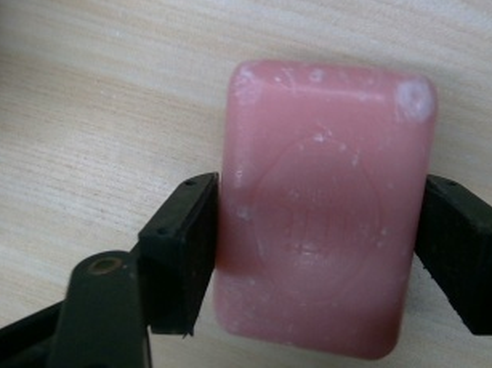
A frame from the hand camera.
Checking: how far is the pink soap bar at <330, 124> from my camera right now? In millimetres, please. 78 mm.
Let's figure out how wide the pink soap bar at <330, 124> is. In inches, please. 1.8 in.
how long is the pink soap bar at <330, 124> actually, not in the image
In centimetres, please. 6.9 cm.
